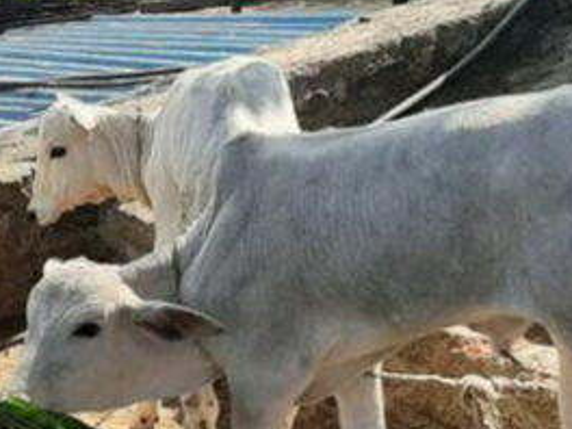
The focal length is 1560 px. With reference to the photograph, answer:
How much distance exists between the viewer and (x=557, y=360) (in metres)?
4.12

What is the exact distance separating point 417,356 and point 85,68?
15.1 ft

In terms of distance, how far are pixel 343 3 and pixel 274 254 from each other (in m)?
14.8

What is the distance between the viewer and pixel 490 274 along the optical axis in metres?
3.40

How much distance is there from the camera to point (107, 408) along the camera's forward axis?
11.9 feet

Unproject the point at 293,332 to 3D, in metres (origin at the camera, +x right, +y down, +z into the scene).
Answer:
(0.02, 0.27, 3.55)

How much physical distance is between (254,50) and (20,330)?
8.55 feet

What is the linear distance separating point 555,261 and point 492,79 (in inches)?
136

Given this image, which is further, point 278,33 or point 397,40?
point 278,33

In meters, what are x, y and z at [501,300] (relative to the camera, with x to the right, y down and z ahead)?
(0.47, 0.19, 3.41)

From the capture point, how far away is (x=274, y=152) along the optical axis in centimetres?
372

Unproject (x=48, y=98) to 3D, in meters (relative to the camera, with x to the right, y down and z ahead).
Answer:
(-1.25, -0.61, 8.18)

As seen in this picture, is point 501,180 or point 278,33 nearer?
point 501,180

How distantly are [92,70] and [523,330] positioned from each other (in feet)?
17.7

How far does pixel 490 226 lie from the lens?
337 cm

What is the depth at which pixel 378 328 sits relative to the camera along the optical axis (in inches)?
138

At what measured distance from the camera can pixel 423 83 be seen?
665cm

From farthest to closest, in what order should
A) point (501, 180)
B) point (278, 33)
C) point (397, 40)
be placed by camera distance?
point (278, 33) > point (397, 40) > point (501, 180)

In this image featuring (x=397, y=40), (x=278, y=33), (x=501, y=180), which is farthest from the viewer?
(x=278, y=33)

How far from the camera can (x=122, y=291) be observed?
3554mm

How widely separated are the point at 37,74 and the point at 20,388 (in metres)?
5.50

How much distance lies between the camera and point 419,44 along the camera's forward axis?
661 cm
